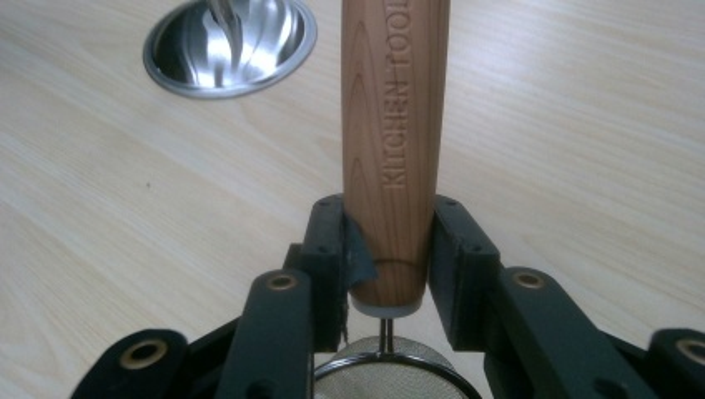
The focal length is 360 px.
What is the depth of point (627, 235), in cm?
20.9
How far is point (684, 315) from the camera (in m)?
0.188
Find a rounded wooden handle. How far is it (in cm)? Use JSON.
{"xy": [394, 29], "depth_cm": 7.7}
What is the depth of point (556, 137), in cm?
24.5
